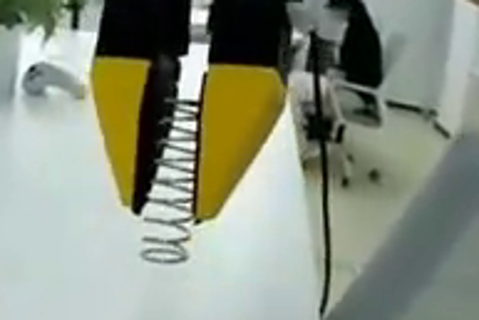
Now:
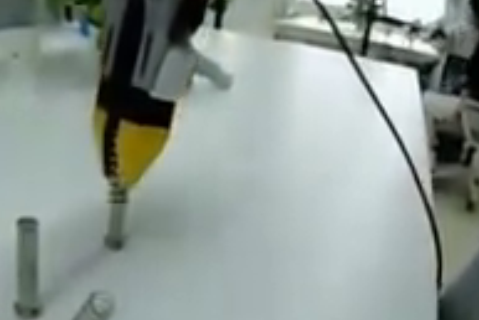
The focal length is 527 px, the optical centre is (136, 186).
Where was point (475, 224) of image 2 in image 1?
[351, 199]
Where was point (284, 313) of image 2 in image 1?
out of view
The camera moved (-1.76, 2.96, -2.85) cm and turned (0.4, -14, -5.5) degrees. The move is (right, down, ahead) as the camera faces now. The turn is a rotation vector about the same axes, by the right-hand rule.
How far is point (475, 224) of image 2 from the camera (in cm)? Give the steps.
In image 1: (351, 199)
Lens distortion: too large to triangulate
Depth by eye ≈ 240.1 cm
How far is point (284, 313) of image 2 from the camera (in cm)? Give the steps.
In image 1: out of view, so can't triangulate
Depth by eye ≈ 31.0 cm
